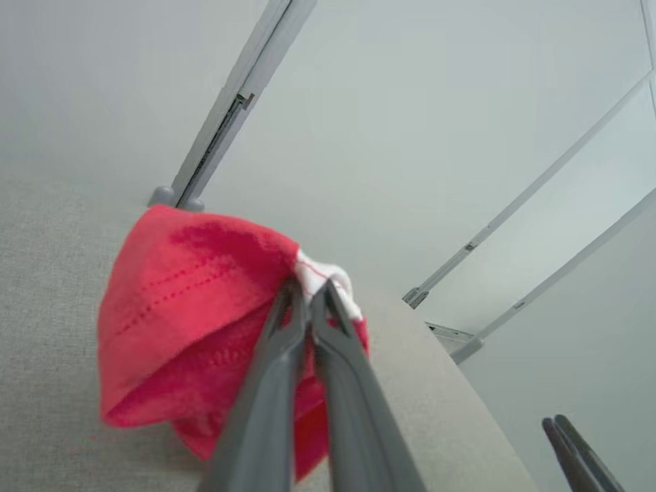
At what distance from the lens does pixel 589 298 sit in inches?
45.02

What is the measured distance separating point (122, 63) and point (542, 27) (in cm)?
91.6

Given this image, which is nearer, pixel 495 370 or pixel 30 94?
pixel 30 94

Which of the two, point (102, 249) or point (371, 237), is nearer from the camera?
point (102, 249)

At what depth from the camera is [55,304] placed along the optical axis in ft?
0.787

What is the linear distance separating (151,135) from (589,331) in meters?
1.371

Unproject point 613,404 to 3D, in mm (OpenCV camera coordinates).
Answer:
(836, 465, 1000)

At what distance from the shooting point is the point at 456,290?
152.2 centimetres

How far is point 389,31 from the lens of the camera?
66.5 centimetres

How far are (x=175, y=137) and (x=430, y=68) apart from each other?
1.882 feet

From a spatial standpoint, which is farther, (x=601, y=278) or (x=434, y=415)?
(x=601, y=278)

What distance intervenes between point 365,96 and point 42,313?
70.0 cm

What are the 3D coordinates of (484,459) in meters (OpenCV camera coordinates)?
(0.215, 0.294, 0.472)

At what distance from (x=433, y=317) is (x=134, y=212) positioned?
1.483 meters

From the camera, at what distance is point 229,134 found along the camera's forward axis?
0.686 meters

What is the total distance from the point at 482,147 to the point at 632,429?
900 millimetres

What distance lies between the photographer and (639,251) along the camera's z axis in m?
1.088

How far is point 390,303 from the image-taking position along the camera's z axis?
717 mm

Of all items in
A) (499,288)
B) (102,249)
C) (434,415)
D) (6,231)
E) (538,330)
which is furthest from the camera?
(499,288)

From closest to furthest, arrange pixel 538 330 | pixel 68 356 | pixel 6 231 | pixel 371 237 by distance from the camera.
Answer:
pixel 68 356, pixel 6 231, pixel 371 237, pixel 538 330

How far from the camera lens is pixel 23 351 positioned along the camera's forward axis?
0.666 ft

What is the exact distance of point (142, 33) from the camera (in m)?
0.515

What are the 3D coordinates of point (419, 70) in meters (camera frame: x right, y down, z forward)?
(0.203, -0.392, 0.749)
